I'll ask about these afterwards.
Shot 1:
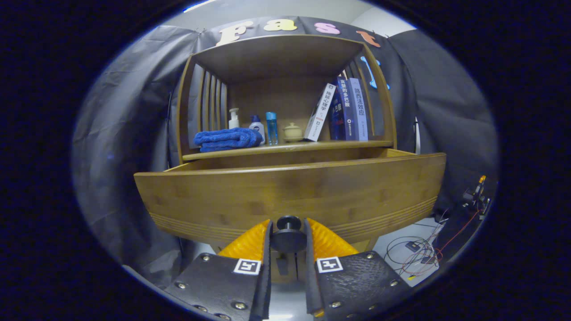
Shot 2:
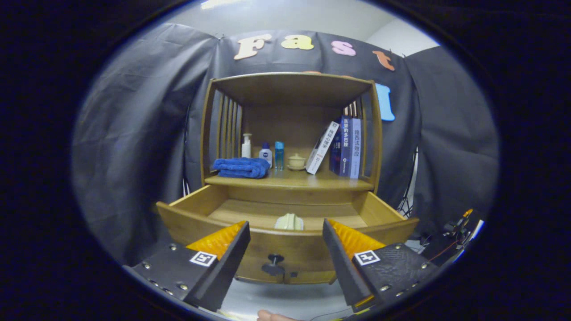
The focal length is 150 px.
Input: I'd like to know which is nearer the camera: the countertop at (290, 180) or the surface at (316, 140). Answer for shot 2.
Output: countertop at (290, 180)
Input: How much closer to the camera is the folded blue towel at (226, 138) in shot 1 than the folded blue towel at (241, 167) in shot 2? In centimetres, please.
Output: 11.3
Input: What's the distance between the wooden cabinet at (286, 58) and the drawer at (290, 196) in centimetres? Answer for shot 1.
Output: 54.4
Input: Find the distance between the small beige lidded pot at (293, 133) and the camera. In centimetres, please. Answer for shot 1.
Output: 53.3
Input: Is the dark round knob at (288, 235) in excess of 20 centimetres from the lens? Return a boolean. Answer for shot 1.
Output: false
